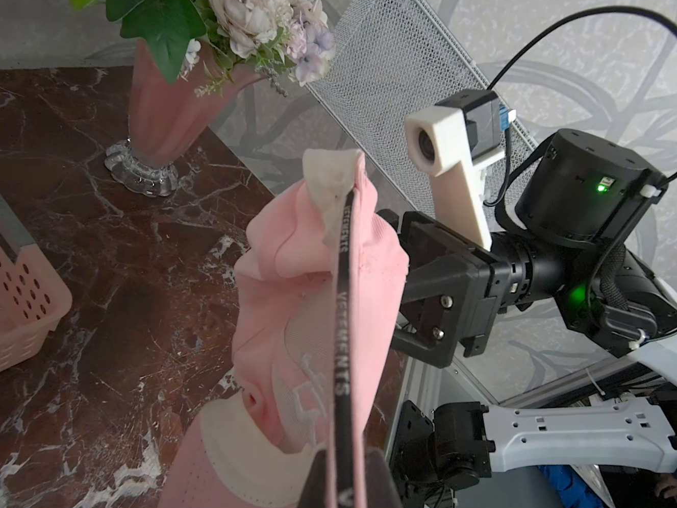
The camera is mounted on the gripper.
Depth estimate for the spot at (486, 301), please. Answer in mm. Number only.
203
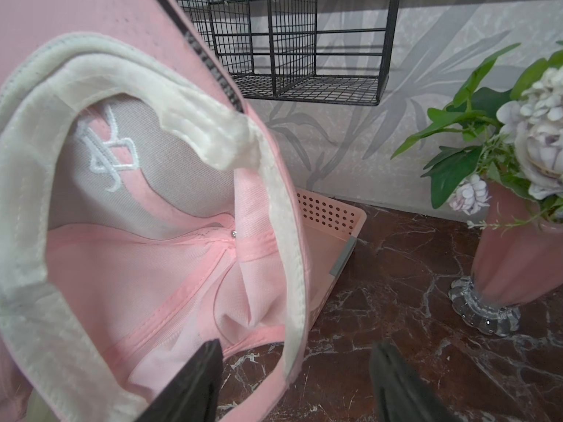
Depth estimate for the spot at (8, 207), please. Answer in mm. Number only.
134
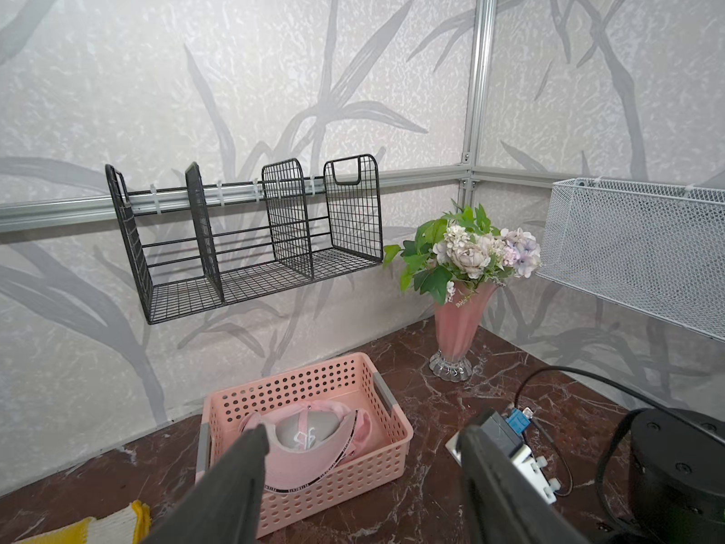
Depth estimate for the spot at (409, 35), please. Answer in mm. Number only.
659
